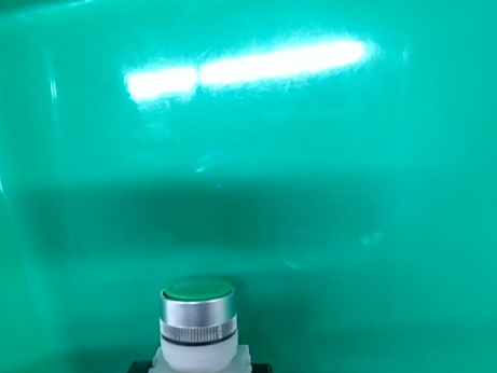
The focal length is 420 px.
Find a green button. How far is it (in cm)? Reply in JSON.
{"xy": [199, 289], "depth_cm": 15.2}
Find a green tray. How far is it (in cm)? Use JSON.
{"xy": [336, 140], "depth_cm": 16.1}
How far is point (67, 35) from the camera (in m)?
0.153
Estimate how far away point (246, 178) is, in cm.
16.4
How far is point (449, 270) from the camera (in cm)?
17.2
